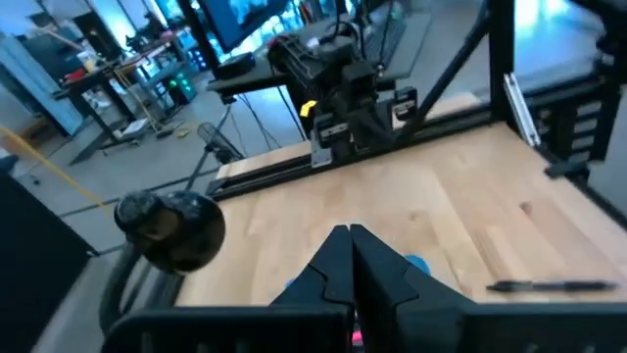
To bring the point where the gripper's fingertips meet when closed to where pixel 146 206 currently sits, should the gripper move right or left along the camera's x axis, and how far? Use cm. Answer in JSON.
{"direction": "left", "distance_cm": 20.3}

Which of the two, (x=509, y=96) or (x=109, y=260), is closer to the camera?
(x=509, y=96)

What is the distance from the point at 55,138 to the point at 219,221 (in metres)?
5.902

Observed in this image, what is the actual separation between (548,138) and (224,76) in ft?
3.441

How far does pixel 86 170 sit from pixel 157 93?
1.297 meters

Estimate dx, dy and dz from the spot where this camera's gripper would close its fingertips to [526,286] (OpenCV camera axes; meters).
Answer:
(0.270, 0.122, 0.308)

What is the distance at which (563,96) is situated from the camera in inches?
26.79

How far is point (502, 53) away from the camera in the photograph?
2.014 ft

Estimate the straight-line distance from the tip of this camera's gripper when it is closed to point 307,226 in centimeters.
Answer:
54.3

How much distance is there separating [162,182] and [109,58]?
6.911ft

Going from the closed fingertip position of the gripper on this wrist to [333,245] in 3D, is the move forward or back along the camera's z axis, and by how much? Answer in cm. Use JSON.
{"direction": "back", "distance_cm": 2.1}

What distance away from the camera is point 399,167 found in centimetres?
69.9

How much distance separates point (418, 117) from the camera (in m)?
0.705

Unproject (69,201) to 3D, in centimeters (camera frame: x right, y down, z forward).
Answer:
(-256.5, 21.6, 326.4)

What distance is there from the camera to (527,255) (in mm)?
451

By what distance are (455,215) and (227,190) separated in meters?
0.545

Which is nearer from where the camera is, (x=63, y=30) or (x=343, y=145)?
(x=343, y=145)

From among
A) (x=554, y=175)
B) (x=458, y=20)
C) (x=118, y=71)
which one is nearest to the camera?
(x=554, y=175)

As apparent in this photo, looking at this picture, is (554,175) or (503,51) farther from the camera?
(503,51)

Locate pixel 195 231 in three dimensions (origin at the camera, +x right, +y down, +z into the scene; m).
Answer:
(-0.171, 0.073, 0.450)

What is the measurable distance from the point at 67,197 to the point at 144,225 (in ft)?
12.669

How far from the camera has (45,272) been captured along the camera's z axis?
6.610ft

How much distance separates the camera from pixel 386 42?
3.789 feet

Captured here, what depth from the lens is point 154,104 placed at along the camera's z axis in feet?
13.879

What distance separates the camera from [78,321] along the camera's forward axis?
1829mm

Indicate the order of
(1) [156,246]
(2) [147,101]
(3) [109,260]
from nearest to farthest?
(1) [156,246]
(3) [109,260]
(2) [147,101]

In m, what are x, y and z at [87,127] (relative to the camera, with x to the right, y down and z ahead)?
(-3.539, -0.816, 4.873)
